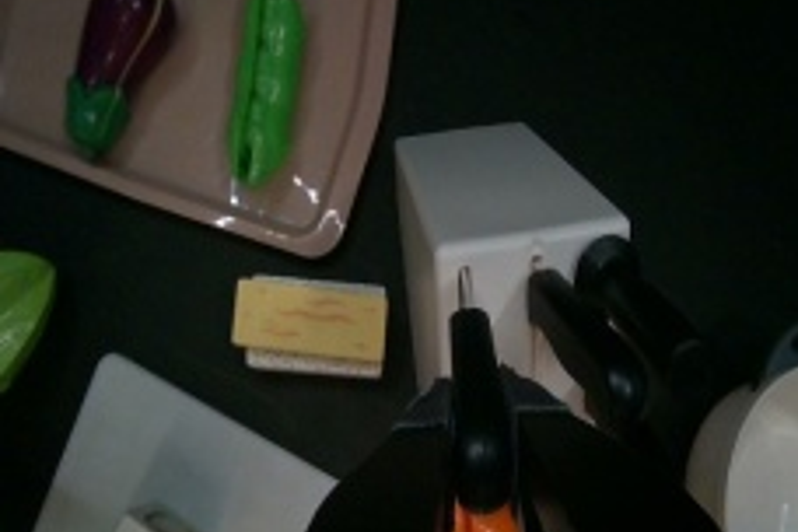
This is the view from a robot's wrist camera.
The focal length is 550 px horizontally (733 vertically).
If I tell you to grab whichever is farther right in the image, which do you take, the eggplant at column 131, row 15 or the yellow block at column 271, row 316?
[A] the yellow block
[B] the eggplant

[A]

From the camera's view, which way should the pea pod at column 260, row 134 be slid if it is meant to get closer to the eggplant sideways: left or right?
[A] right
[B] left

[B]

